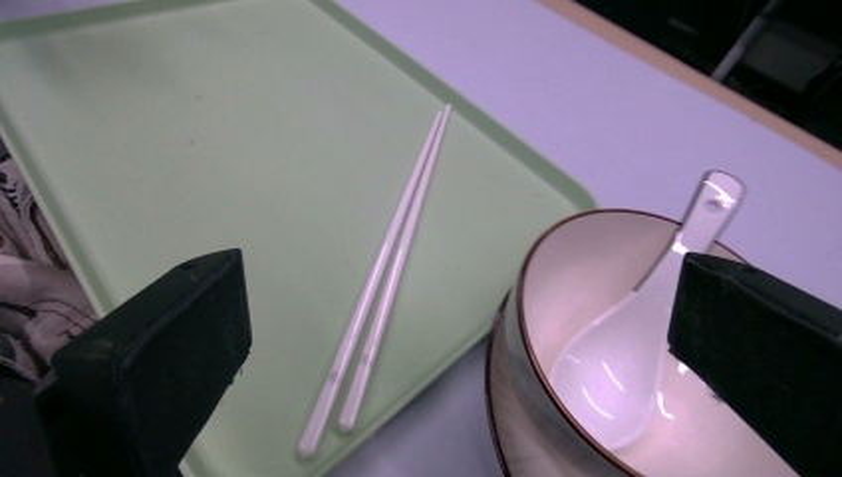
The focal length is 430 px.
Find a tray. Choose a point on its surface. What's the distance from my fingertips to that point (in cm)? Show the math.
Where the fingertips would meet: at (454, 271), depth ≈ 11.2 cm
Tray: at (215, 124), depth ≈ 28.7 cm
Ahead = object depth - fingertip depth = 28.7 - 11.2 = 17.5 cm
Right of the fingertips ≈ -14.5 cm
Down from the fingertips ≈ -8.5 cm
Distance = sqrt(ahead^2 + right^2 + down^2) = sqrt(17.5^2 + (-14.5)^2 + (-8.5)^2) = 24.3 cm
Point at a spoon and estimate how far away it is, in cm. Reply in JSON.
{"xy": [606, 366], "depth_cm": 18.7}
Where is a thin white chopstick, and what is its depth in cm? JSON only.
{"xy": [310, 438], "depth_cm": 17.6}
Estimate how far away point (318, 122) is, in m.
0.303
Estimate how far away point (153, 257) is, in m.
0.220
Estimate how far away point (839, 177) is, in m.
0.355
